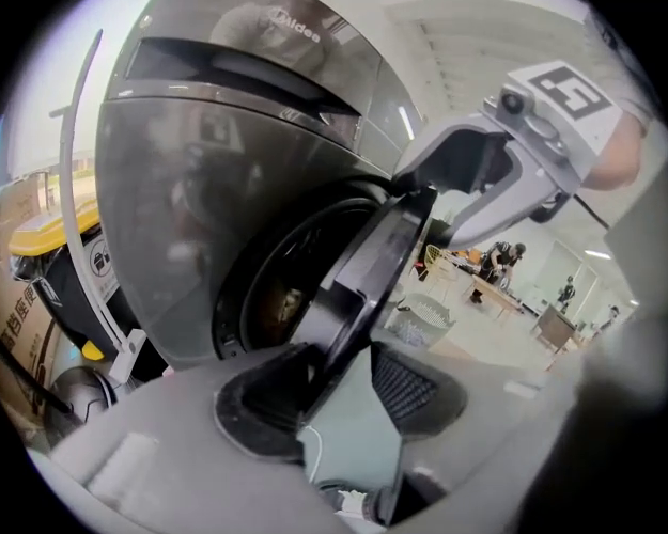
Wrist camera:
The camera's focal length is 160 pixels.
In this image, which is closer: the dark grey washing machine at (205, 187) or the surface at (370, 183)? The dark grey washing machine at (205, 187).
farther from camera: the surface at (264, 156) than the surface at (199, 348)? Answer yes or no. No.
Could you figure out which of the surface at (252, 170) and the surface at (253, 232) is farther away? The surface at (253, 232).
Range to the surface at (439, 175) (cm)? 12.1 centimeters.
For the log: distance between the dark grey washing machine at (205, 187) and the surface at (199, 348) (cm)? 16.6 centimeters.
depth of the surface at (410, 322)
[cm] 80.6 centimeters.
